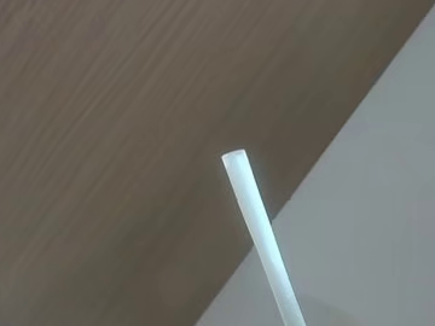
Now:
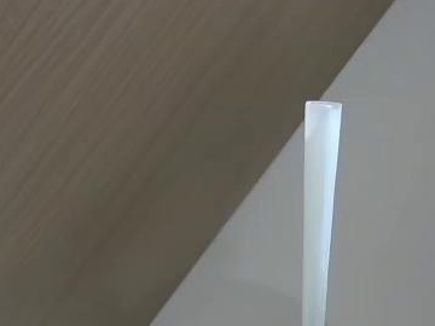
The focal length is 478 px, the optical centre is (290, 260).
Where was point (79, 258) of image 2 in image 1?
[126, 265]
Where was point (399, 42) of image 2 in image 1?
[427, 59]
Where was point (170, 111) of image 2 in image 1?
[209, 131]
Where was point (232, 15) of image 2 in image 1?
[265, 42]
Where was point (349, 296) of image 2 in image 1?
[379, 303]
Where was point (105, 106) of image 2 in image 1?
[151, 128]
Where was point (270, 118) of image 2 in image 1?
[302, 134]
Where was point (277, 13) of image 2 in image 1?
[306, 38]
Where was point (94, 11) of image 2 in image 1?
[143, 47]
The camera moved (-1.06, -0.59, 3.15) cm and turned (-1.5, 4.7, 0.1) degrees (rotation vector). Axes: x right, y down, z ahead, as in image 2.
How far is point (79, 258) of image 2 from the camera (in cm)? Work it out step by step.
Same point in image 1: (126, 265)
Lens distortion: small
With the camera's turn undone = (126, 265) rotated by (1.5, -4.7, -0.1) degrees = (81, 253)
Parallax in y = 253 - 258 = -5 px, too small to triangulate
Depth ≈ 46.0 cm
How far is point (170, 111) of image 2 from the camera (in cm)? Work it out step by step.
Same point in image 1: (209, 131)
Lens distortion: small
With the camera's turn undone = (209, 131) rotated by (1.5, -4.7, -0.1) degrees = (167, 115)
Parallax in y = 115 - 111 = 4 px, too small to triangulate
Depth ≈ 42.6 cm
